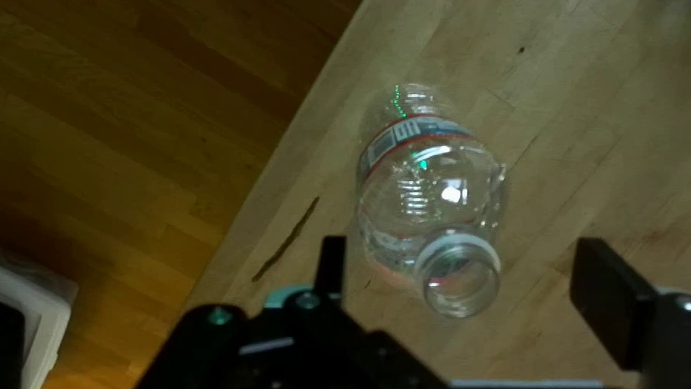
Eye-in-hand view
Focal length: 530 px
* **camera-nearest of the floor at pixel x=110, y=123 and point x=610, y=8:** Point x=610, y=8
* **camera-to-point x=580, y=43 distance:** 32.1cm
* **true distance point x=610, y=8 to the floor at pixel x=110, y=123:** 123.9cm
